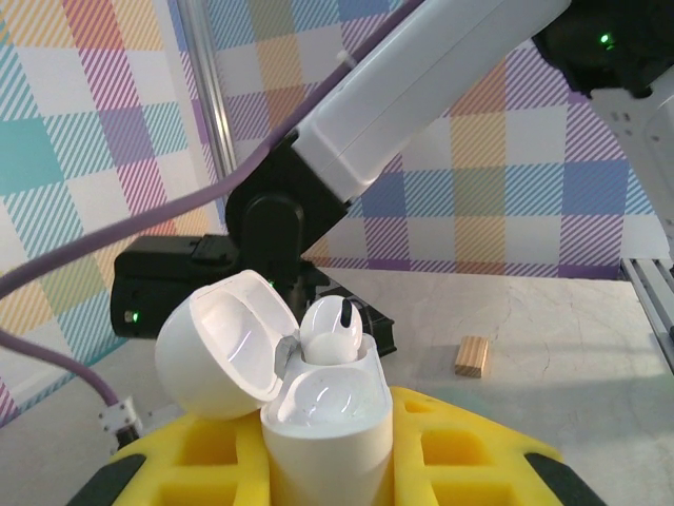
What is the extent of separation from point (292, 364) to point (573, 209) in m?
0.727

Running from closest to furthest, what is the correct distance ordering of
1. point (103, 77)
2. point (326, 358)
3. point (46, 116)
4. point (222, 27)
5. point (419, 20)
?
point (326, 358) < point (419, 20) < point (46, 116) < point (103, 77) < point (222, 27)

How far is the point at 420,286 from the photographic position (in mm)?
683

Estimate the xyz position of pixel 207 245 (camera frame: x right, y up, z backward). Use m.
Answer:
(-0.083, 0.006, -0.279)

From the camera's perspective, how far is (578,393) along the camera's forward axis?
0.413m

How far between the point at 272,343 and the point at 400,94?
7.74 inches

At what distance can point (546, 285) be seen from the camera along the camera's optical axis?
623 mm

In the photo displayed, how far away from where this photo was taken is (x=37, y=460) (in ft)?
1.431

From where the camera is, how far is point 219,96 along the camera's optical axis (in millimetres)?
845

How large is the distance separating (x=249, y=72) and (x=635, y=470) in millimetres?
825

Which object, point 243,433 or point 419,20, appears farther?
point 419,20

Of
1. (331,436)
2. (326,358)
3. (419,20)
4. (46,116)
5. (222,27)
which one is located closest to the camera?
(331,436)

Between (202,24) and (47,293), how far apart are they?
0.565 m

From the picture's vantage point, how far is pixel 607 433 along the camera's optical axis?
364 mm

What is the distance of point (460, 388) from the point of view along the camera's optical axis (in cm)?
44.5

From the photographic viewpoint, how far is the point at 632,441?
0.354 metres

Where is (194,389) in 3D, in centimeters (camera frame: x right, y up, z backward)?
(-2.0, -2.0, -6.0)

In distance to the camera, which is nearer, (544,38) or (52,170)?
(544,38)

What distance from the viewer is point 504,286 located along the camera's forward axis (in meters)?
0.641

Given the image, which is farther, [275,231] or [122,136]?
[122,136]

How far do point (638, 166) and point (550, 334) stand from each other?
0.882 feet

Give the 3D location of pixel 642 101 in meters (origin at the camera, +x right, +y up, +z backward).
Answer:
(0.194, 0.095, -0.255)

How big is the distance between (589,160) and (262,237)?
0.615m
